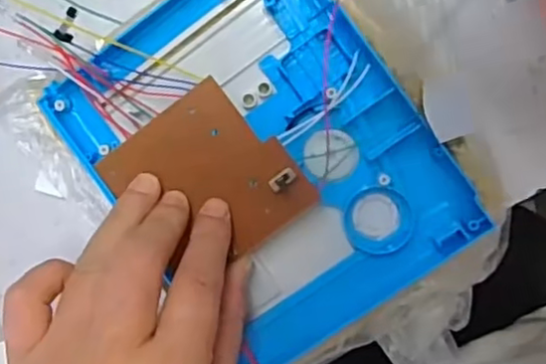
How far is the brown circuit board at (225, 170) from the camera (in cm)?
28.9
